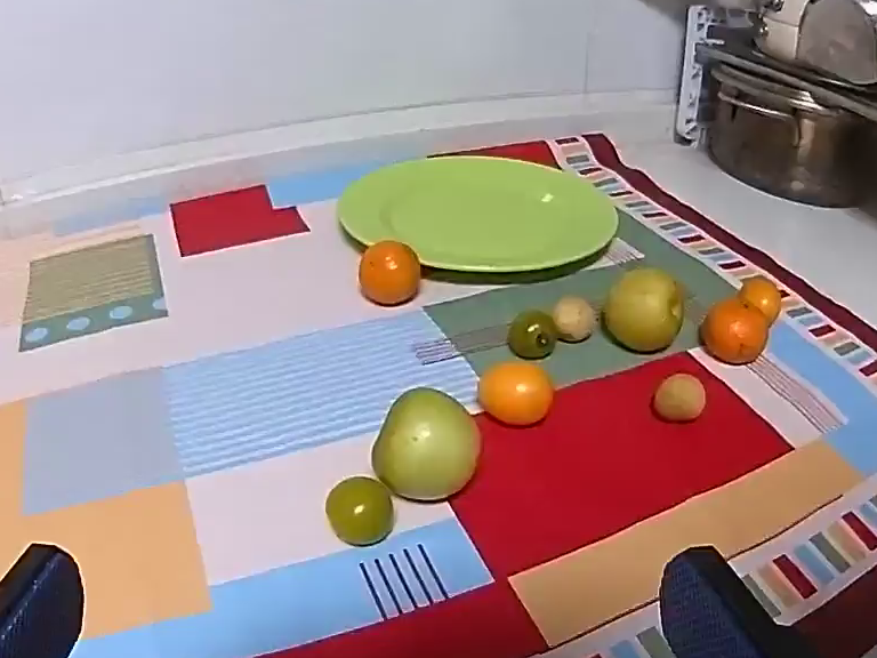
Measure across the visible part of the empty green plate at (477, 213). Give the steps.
Physical span ≈ 22.0 cm
Opposite edges: (337, 217), (617, 217)
Span in the image = 617 − 337 = 280 px
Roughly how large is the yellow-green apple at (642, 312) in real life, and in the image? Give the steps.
Physical span ≈ 5.2 cm
Opposite edges: (627, 350), (661, 268)
Span in the image = √((661 − 627)² + (350 − 268)²) = 89 px
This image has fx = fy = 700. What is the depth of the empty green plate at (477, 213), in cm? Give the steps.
Depth = focal length × physical span ÷ span in the image = 700 × 22.0 ÷ 280 = 55.0 cm
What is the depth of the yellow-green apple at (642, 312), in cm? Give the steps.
Depth = focal length × physical span ÷ span in the image = 700 × 5.2 ÷ 89 = 40.9 cm
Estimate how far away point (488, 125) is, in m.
0.659
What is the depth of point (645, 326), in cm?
38.5
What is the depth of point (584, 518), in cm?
30.3
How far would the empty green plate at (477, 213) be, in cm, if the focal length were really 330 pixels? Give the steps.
Depth = focal length × physical span ÷ span in the image = 330 × 22.0 ÷ 280 = 25.9 cm
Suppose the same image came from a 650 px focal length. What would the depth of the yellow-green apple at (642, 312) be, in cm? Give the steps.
Depth = focal length × physical span ÷ span in the image = 650 × 5.2 ÷ 89 = 38.0 cm
